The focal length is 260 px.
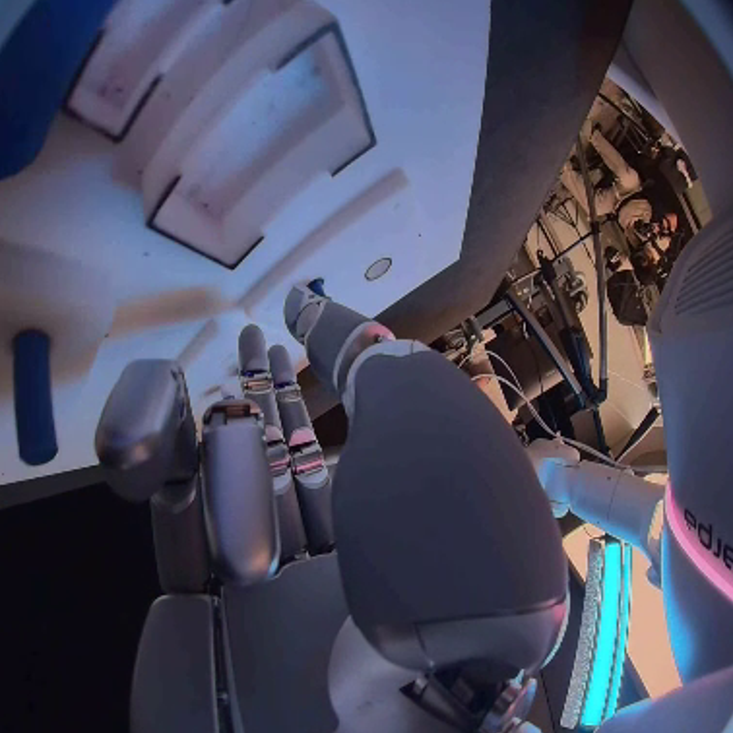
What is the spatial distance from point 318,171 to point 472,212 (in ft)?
0.57

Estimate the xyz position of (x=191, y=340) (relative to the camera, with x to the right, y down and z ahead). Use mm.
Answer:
(-110, -16, 143)

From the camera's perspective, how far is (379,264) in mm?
192

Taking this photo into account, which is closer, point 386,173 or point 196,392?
point 386,173

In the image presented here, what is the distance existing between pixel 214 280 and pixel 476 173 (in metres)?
0.18

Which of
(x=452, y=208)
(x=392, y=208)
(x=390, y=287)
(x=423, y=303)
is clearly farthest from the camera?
(x=423, y=303)

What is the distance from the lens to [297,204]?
0.11 meters

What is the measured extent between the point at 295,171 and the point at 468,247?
0.795 ft

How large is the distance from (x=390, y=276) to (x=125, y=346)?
0.661ft

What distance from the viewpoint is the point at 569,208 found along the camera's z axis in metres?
2.13

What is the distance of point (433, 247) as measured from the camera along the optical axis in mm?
225

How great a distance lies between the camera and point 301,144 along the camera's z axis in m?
0.07

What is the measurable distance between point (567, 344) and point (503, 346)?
2.885ft

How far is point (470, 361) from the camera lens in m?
1.47

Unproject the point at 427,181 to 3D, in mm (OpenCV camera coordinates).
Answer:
(38, -91, 145)

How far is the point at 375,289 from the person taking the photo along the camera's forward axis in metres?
0.23

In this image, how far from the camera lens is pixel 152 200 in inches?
2.57

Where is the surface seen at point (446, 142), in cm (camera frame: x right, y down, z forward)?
(4.5, -10.0, 12.3)

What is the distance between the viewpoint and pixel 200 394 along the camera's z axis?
20.7 cm

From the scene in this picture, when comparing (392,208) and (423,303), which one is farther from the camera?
(423,303)

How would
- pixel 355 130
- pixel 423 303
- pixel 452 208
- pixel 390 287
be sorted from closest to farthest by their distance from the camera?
pixel 355 130 < pixel 452 208 < pixel 390 287 < pixel 423 303

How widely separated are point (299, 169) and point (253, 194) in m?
0.02

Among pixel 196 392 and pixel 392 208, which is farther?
pixel 196 392
